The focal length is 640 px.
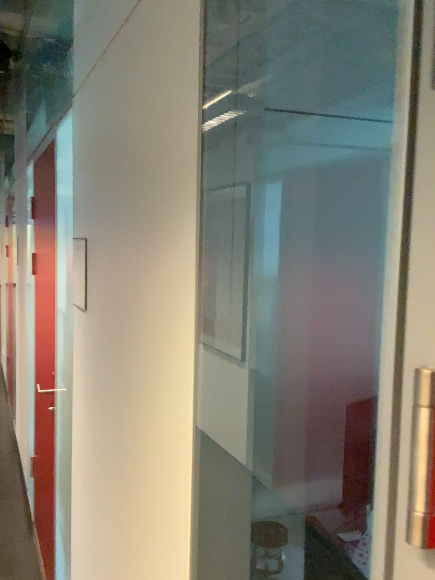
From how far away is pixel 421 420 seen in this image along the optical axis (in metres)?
0.42

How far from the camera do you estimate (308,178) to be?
3.13 feet

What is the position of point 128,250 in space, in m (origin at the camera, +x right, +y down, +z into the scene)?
(-0.19, -0.08, 1.33)

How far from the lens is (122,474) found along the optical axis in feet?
4.61

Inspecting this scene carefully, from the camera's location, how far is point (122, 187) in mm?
1388

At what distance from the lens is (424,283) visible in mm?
450

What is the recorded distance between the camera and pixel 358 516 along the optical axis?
6.96ft

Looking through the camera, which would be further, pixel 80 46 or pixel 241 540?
pixel 80 46

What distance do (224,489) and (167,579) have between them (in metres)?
0.25

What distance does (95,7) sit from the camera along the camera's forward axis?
1765mm

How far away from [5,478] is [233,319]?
13.0 ft

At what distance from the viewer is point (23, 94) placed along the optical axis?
4160 millimetres

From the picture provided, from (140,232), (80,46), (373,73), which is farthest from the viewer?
(373,73)

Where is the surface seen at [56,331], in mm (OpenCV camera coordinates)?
(-670, 171, 2641)

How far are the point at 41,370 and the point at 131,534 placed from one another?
1824 millimetres

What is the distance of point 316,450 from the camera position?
7.48 feet

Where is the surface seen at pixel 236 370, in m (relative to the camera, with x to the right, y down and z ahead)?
(0.03, 0.12, 0.92)

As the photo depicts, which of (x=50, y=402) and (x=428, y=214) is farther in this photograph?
(x=50, y=402)

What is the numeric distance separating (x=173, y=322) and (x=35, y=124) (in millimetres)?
3191

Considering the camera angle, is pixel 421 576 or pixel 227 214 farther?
pixel 227 214

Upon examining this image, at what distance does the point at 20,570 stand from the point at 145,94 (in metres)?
2.84

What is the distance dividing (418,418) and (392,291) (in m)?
0.09

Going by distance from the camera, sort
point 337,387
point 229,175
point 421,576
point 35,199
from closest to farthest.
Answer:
point 421,576 < point 229,175 < point 337,387 < point 35,199
